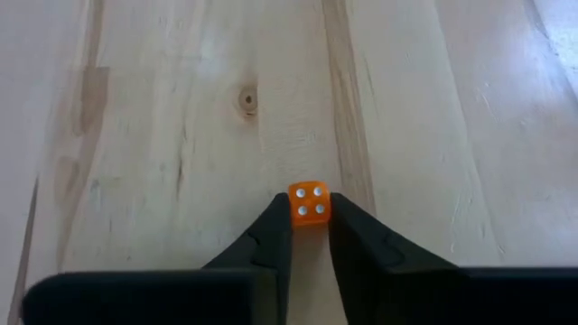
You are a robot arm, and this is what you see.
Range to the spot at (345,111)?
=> Close to 12.8 centimetres.
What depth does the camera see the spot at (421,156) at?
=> 12.2 centimetres or so.
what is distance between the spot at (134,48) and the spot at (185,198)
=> Looks like 7.6 centimetres.
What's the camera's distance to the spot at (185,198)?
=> It's roughly 11.5 centimetres from the lens.
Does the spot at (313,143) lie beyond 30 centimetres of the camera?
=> No
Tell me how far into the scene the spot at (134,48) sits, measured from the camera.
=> I'd estimate 13.5 centimetres.
